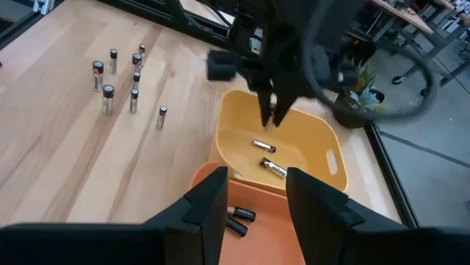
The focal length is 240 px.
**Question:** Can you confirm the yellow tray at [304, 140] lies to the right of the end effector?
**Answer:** yes

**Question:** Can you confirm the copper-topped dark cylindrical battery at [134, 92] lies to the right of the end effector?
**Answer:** no

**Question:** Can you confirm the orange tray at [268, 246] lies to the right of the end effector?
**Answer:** yes

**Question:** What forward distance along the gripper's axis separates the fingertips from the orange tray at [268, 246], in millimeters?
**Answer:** Around 145 millimeters forward.

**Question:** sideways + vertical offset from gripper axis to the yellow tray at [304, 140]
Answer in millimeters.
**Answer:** Move 110 millimeters right and 103 millimeters down.

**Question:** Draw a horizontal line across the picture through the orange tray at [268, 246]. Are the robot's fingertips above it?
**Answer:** Yes.

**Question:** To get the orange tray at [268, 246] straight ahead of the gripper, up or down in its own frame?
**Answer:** Move down.

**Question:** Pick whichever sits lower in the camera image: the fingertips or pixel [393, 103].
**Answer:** In the camera image, the fingertips appear lower than pixel [393, 103].

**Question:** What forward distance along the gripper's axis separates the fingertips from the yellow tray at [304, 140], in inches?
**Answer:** 11.7 inches forward.

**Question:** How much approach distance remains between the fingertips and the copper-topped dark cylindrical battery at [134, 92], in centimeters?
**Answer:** Approx. 23.7 centimeters.

